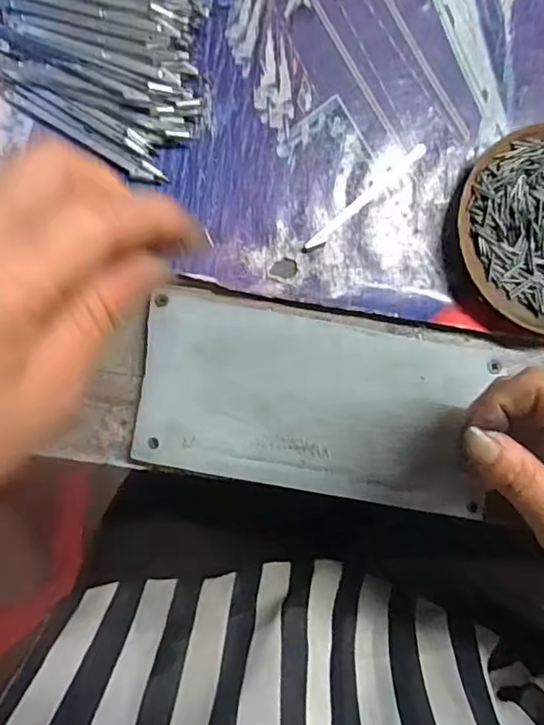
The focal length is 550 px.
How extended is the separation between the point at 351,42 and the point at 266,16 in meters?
0.051

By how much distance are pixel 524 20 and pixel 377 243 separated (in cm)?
16.1

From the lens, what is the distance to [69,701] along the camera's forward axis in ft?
0.902

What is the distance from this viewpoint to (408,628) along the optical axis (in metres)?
0.357

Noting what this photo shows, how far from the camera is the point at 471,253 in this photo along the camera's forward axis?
1.016 ft

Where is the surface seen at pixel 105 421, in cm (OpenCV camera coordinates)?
(-9.2, 3.3, 30.6)

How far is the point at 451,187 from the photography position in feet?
1.056

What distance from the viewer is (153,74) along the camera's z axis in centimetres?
29.2

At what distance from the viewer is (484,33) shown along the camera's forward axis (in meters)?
0.326

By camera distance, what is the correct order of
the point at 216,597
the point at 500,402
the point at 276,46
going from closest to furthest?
1. the point at 500,402
2. the point at 276,46
3. the point at 216,597

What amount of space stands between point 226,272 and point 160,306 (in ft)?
0.135

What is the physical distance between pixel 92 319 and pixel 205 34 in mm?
222

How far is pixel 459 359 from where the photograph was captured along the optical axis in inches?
12.47

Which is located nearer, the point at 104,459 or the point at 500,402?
the point at 500,402

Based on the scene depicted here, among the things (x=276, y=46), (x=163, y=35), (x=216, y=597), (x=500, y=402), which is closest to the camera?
(x=500, y=402)

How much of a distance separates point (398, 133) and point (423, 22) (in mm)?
68

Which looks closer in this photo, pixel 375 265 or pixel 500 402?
pixel 500 402

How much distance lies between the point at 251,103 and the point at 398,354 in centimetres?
16.5

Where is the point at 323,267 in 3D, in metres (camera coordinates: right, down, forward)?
(0.029, -0.054, 0.314)

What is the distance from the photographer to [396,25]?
323 millimetres

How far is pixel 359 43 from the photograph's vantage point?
0.321 m

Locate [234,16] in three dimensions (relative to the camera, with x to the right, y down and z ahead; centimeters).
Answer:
(-2.2, -19.8, 31.8)
